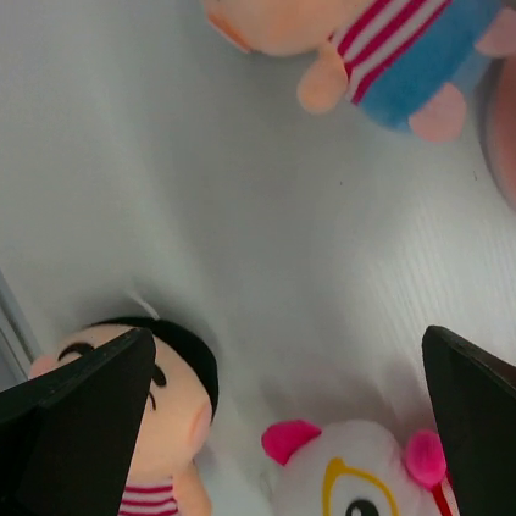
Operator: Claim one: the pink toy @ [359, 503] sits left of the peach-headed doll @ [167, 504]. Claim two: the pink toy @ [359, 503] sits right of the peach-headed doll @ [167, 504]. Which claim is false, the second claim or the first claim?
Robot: The first claim.
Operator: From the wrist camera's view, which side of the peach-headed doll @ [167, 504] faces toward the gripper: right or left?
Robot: Right.
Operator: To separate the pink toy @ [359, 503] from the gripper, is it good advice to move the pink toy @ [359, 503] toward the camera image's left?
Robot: No.
